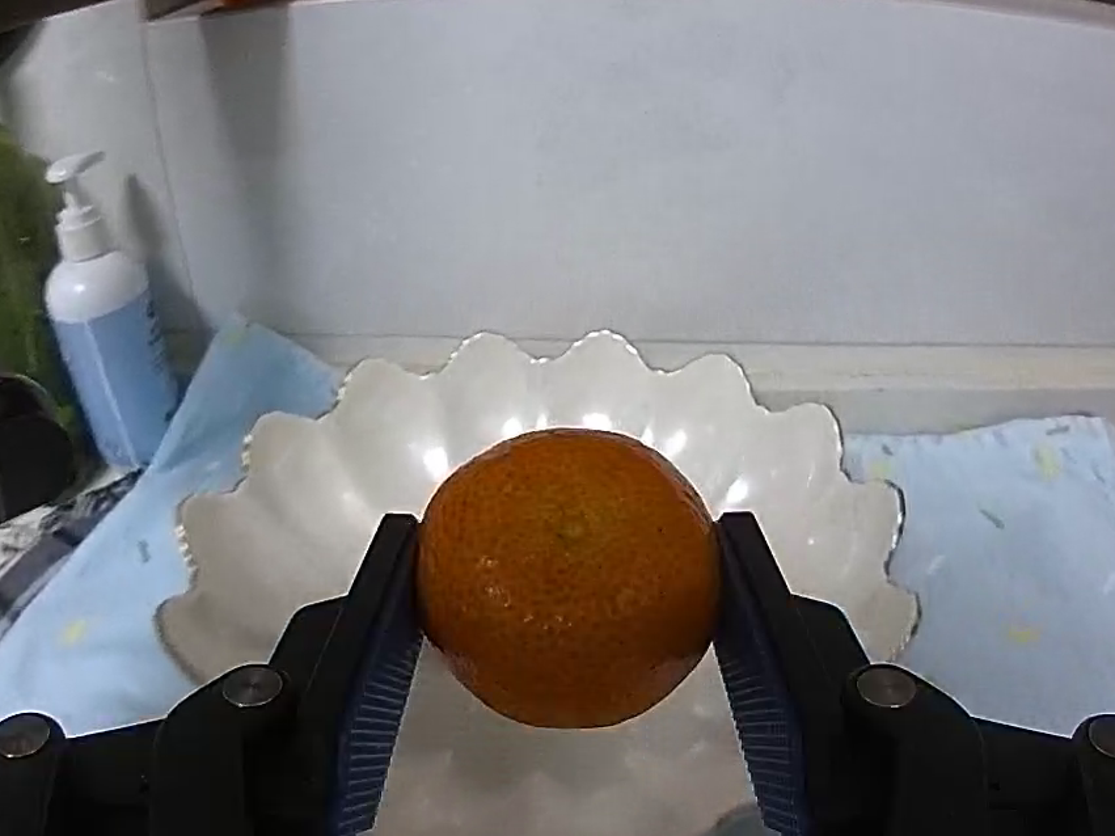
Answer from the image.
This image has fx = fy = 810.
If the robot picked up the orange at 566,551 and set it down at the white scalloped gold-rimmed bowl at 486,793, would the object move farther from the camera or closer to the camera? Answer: farther
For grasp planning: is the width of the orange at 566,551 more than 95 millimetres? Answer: no
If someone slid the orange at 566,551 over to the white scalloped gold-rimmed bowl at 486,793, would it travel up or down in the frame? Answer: down
